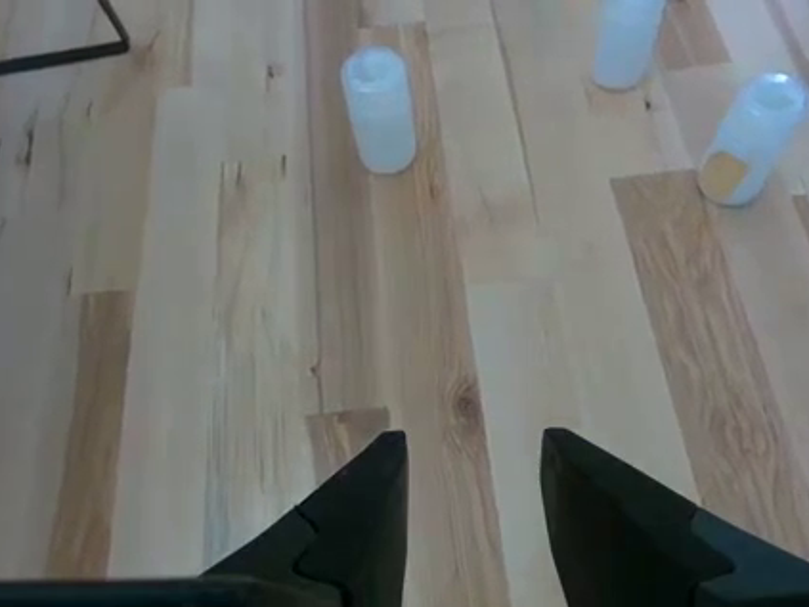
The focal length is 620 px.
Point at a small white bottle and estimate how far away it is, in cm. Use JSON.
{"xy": [375, 67], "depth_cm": 30.5}
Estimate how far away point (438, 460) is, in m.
0.28
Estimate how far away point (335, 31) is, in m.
0.41
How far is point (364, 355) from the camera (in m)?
0.31
